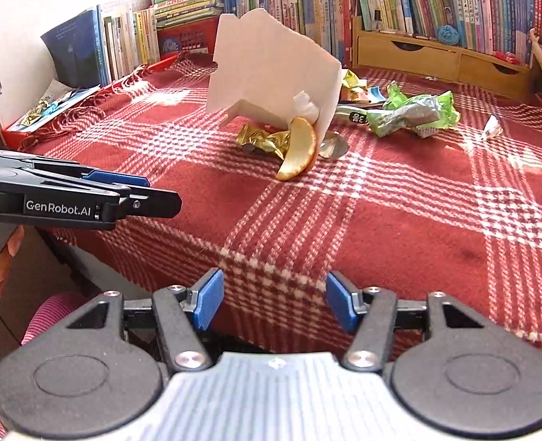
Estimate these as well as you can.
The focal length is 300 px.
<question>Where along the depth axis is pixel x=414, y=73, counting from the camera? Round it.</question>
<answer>0.55 meters</answer>
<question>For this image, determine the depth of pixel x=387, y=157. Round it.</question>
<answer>0.30 meters</answer>
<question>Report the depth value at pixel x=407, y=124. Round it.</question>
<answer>0.31 meters</answer>
